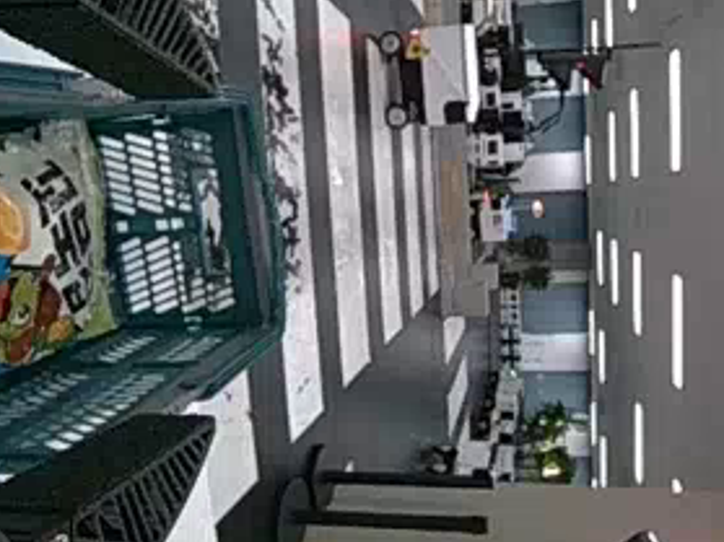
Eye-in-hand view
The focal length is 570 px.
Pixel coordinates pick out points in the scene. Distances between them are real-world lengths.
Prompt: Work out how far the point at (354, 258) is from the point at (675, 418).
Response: 4.62 meters

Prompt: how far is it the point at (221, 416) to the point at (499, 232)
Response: 7.62 meters

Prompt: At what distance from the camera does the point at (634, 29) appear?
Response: 7.36 meters

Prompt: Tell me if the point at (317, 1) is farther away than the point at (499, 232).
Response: nope

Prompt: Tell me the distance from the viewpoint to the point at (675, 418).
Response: 5.95 meters

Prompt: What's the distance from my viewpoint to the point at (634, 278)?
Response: 8.26 meters

